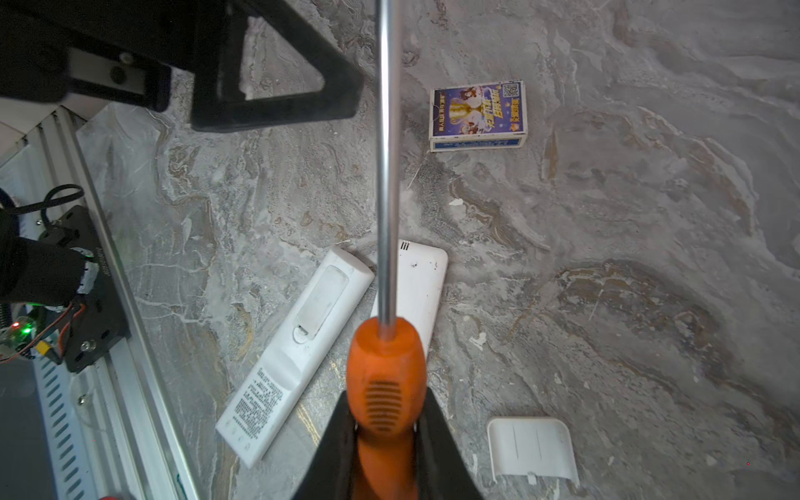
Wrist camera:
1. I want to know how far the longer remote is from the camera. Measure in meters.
0.242m.
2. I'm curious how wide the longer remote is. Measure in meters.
0.048m.
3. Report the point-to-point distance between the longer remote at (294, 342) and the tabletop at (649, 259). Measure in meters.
0.297m.
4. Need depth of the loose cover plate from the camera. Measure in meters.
0.203m.
